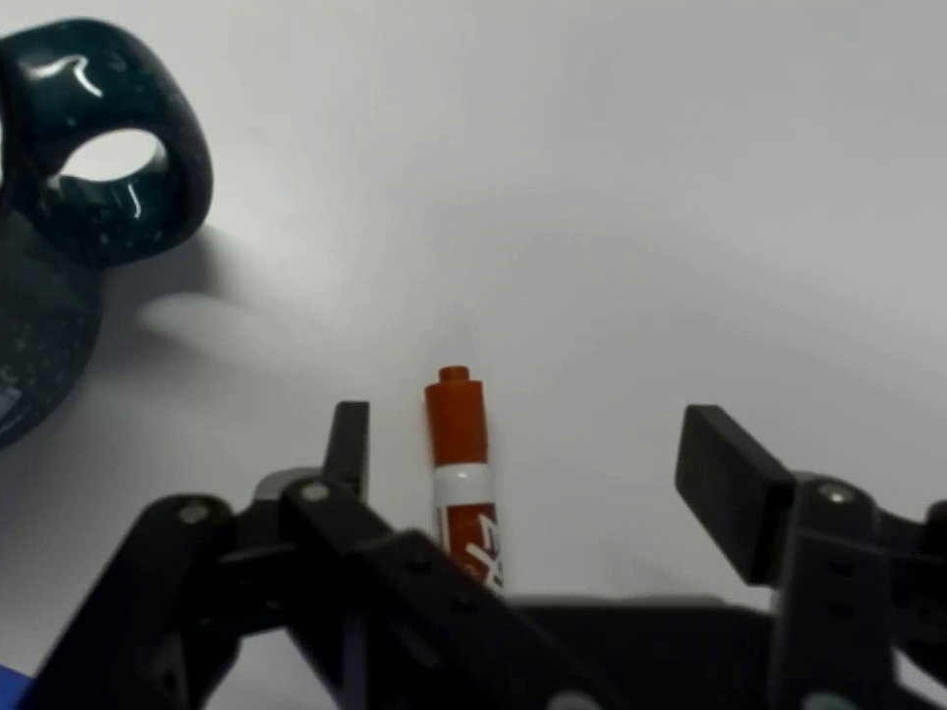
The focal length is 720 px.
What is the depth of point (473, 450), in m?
0.208
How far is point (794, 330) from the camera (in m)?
0.243
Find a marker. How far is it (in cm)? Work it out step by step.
Pixel: (456, 424)
Edges: (434, 484), (491, 478)
Size in pixels = sqrt((491 - 434)^2 + (484 - 478)^2) = 57 px
Real size ≈ 1.6 cm
Depth = focal length * real size / size in pixels = 720 * 1.6 / 57 = 20.2 cm
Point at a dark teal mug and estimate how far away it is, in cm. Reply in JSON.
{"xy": [5, 326], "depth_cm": 14.5}
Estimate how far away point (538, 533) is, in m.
0.214
